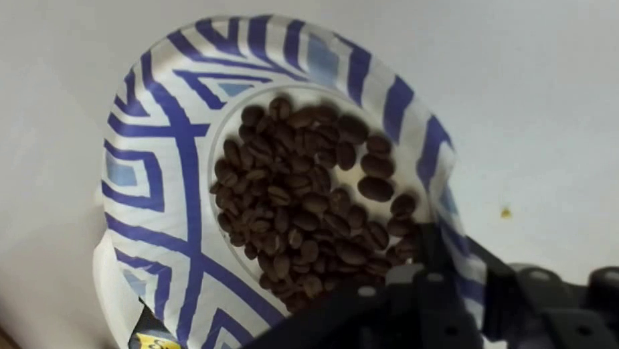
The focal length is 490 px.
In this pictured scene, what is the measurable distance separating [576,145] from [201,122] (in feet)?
0.510

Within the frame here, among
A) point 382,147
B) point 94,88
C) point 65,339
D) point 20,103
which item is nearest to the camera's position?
point 382,147

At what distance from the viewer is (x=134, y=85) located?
0.560ft

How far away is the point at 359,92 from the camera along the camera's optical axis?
12.8 cm

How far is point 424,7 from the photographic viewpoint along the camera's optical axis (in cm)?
21.5

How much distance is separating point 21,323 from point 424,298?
0.647m

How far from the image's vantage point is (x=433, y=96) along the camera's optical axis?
22.9 centimetres

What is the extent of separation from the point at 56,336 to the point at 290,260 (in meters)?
0.498

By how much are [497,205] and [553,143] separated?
0.041m

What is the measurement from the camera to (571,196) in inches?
8.31

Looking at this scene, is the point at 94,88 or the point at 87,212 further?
the point at 87,212

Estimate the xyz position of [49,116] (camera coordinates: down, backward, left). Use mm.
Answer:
(-44, -400, 197)

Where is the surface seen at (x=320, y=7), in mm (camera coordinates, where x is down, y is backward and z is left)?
(-80, -242, -6)

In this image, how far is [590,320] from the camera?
0.093 m

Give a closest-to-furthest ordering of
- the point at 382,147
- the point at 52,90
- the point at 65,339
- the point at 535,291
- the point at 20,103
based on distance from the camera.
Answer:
the point at 535,291
the point at 382,147
the point at 52,90
the point at 20,103
the point at 65,339

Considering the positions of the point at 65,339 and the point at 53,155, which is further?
the point at 65,339

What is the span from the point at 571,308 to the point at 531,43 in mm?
128

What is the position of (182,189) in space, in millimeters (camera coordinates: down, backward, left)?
(6, -208, 52)

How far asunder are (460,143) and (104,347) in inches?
18.36

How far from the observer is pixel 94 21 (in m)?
0.331

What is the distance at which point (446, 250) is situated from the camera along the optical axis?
13.9 centimetres

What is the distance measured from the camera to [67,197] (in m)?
0.438

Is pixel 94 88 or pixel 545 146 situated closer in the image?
pixel 545 146
